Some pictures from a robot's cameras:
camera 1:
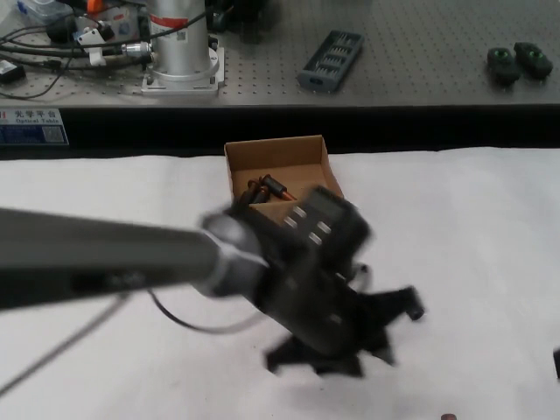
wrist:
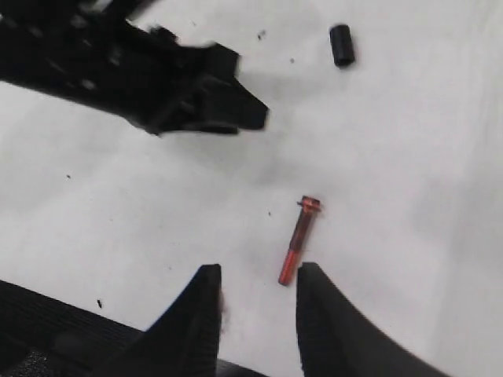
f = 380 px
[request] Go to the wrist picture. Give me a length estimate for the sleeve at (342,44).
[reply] 0.035 m
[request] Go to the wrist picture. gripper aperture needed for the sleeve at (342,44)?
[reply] 0.017 m
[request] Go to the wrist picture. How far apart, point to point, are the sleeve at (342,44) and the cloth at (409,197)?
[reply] 0.132 m
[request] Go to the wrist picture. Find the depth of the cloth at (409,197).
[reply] 0.288 m
